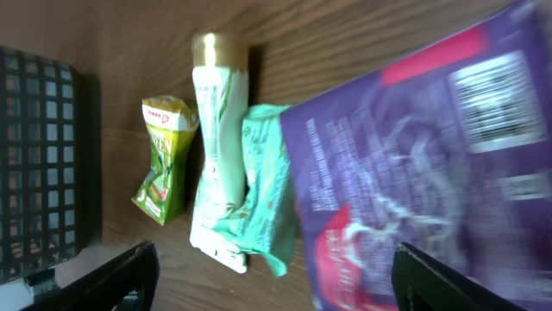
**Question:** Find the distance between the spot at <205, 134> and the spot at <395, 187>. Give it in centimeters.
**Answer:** approx. 15.7 cm

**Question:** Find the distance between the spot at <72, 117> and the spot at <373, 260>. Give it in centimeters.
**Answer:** approx. 53.2 cm

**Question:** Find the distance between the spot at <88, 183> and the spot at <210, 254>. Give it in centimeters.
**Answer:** approx. 35.3 cm

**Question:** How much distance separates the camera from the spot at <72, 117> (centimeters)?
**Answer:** approx. 47.4 cm

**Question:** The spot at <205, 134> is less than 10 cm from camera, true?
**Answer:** no

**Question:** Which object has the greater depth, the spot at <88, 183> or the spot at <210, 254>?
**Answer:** the spot at <88, 183>

